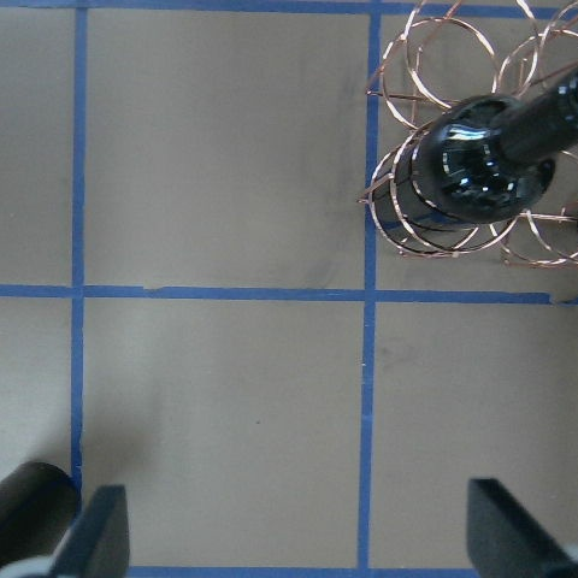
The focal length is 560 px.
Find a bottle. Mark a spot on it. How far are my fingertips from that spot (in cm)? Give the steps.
Where the fingertips would meet: at (292, 490), depth ≈ 16.0 cm
Bottle: at (481, 165), depth ≈ 29.1 cm
Ahead = object depth − fingertip depth = 29.1 − 16.0 = 13.1 cm
Right of the fingertips ≈ 10.7 cm
Down from the fingertips ≈ -12.2 cm
Distance = √(ahead² + right² + down²) = √(13.1² + 10.7² + (-12.2)²) = 20.9 cm
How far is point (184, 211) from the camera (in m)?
0.467
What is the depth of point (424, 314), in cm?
47.3
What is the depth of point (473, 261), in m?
0.472
